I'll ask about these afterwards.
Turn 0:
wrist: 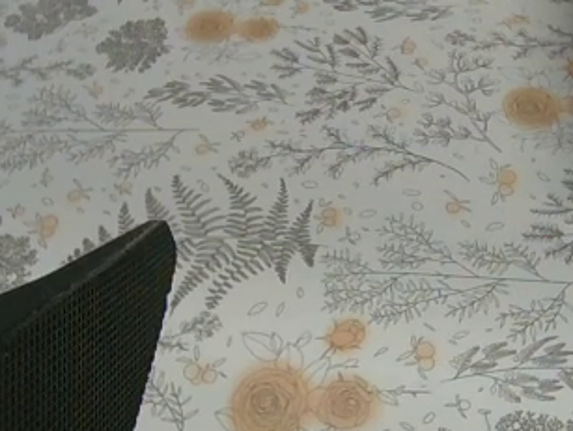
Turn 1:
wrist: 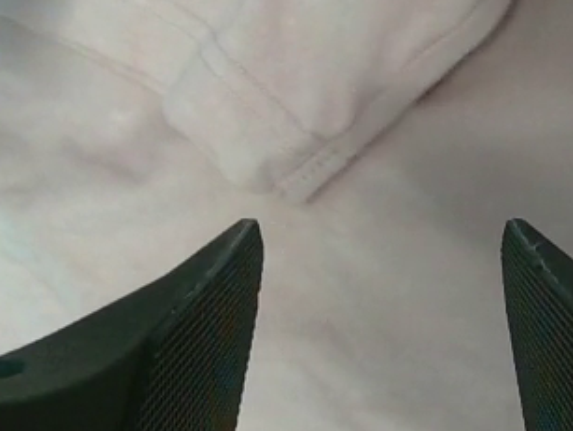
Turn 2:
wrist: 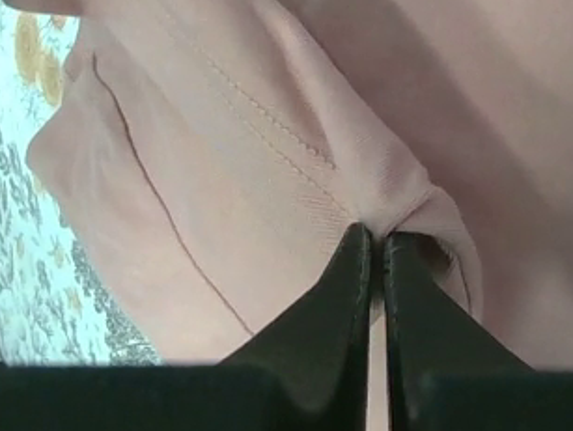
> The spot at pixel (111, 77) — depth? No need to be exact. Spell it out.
Two hundred ninety-nine millimetres.
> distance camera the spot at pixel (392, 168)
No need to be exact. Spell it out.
One hundred forty millimetres.
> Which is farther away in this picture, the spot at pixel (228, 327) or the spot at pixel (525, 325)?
The spot at pixel (228, 327).
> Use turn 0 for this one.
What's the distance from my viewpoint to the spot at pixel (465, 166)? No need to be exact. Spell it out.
Four hundred seventy-four millimetres.
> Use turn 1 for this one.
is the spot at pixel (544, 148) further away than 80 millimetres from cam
Yes.
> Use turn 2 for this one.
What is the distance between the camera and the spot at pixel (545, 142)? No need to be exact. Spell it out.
One hundred fifty-nine millimetres.
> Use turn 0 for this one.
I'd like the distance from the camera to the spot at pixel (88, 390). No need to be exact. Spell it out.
One hundred sixteen millimetres.
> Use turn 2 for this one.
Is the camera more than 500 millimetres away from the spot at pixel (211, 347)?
No.
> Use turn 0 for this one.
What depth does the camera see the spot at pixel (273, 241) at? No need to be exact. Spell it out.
Four hundred sixty-five millimetres.
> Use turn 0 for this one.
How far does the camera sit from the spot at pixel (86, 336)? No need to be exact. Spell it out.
One hundred fifteen millimetres.
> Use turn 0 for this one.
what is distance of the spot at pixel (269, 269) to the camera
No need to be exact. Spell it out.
Four hundred fifty-four millimetres.
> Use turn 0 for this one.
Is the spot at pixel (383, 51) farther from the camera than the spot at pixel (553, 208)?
Yes.
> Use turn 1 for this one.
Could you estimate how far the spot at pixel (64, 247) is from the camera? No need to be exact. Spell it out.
Two hundred eighty-nine millimetres.
